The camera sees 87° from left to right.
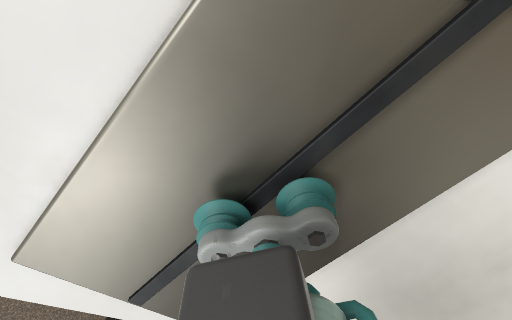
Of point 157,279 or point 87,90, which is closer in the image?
point 87,90

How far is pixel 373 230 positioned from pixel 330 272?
0.062 m

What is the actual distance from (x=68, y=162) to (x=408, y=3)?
18.6 cm

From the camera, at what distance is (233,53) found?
0.389 feet

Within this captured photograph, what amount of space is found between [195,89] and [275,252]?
0.086m

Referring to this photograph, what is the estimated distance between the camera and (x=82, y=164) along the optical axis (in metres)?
0.145

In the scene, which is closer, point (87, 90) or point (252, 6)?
point (252, 6)

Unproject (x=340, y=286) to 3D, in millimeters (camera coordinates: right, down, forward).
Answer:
(75, 112, 240)

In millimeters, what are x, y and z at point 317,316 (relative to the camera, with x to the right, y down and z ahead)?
(19, 47, 82)

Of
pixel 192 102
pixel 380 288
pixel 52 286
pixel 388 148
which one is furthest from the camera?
pixel 380 288

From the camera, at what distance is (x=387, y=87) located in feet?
0.417

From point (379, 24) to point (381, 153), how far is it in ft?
0.224

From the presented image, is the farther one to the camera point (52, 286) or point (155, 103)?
point (52, 286)

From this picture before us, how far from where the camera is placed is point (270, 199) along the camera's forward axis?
0.162 m

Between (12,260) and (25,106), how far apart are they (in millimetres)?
119

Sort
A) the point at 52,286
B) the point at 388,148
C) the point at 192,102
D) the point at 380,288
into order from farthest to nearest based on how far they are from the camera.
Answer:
the point at 380,288
the point at 52,286
the point at 388,148
the point at 192,102

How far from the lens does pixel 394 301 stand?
26.0 centimetres

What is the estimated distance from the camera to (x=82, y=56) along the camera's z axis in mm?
123

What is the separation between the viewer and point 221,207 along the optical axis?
0.145 metres

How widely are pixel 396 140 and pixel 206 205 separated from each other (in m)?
0.109

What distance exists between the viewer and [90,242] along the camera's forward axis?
179 millimetres

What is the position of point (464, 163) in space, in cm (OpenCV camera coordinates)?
(12.3, 0.2, 16.1)

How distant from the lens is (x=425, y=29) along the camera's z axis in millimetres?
118
